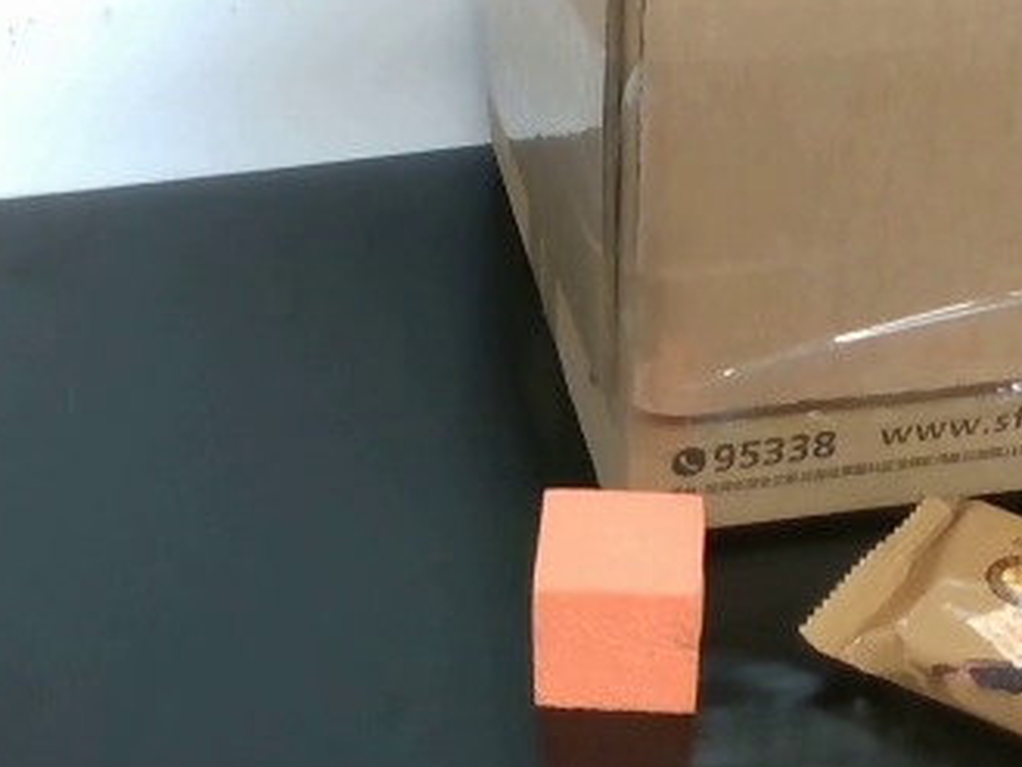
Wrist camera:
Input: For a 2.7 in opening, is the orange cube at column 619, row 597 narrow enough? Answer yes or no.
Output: yes
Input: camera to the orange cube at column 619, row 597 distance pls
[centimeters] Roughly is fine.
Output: roughly 39 cm
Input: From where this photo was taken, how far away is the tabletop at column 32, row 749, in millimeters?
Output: roughly 412 mm
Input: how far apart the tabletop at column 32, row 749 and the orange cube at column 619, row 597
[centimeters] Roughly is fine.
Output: roughly 13 cm
